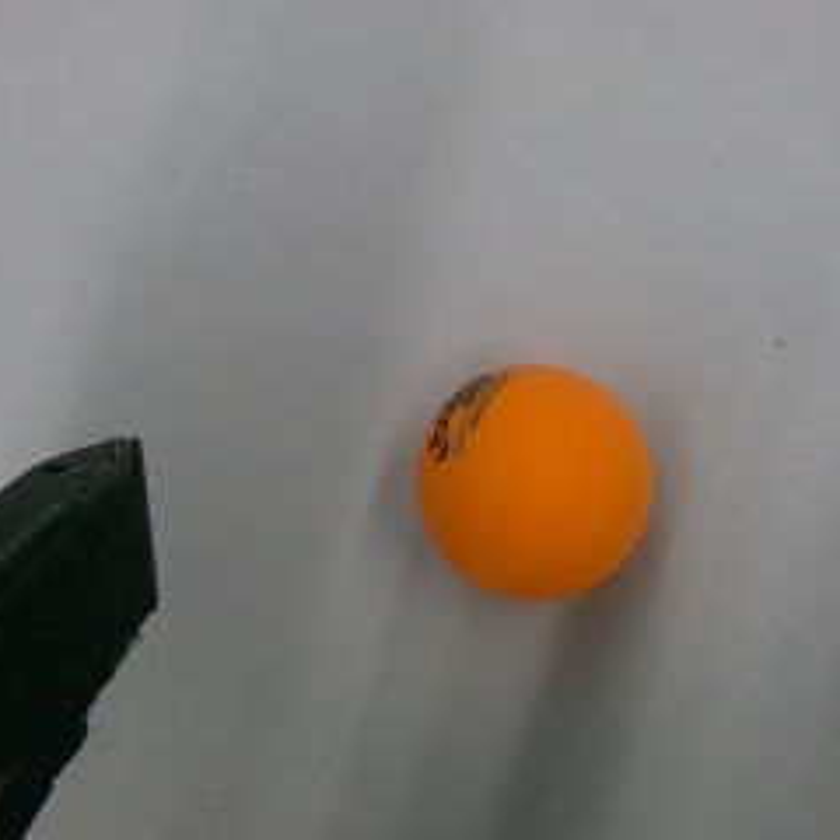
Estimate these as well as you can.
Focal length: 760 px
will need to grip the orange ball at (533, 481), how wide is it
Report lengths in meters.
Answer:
roughly 0.039m
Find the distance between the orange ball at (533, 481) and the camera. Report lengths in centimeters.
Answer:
Around 11.7cm.
